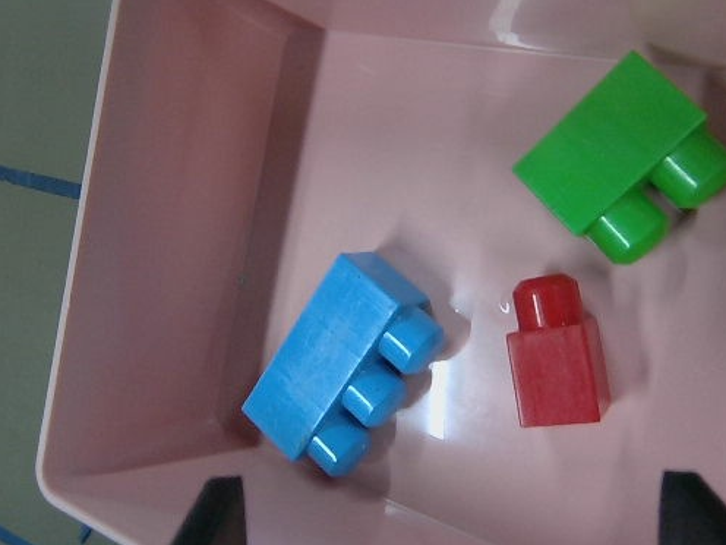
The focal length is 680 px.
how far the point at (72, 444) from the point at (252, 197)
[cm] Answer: 14.6 centimeters
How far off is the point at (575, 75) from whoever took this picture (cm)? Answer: 28.5 centimeters
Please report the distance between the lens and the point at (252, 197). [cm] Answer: 36.6 centimeters
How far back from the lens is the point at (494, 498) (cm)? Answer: 31.0 centimeters
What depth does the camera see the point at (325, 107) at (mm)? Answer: 345 millimeters
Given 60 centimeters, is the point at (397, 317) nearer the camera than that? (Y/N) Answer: Y
